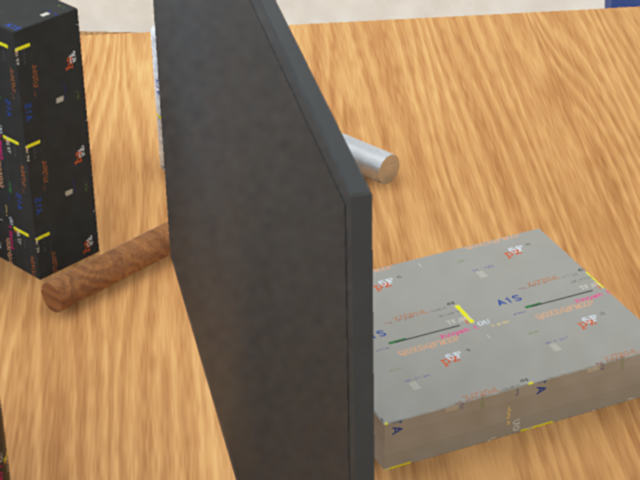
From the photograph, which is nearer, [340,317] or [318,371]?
[340,317]

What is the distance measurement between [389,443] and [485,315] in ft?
0.50

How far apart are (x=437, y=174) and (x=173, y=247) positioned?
36.5cm

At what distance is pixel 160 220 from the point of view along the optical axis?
1.62m

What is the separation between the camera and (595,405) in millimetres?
1370

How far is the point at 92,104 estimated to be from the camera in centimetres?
181.3

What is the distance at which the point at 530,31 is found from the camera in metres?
1.94

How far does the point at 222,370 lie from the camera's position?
3.872 ft

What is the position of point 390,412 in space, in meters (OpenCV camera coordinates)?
(0.047, 0.116, 1.309)

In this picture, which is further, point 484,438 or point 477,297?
point 477,297

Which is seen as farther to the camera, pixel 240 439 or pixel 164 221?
pixel 164 221

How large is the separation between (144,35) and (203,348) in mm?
735

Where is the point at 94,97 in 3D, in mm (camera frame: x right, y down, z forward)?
(-211, -133, 1826)

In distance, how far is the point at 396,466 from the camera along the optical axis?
1.32 m

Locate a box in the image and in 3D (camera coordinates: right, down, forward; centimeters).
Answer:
(493,346), at (12.2, 7.5, 137.6)

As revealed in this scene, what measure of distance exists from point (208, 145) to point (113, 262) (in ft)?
1.40

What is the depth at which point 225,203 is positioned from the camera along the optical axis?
3.502 feet

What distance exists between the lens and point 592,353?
1365mm
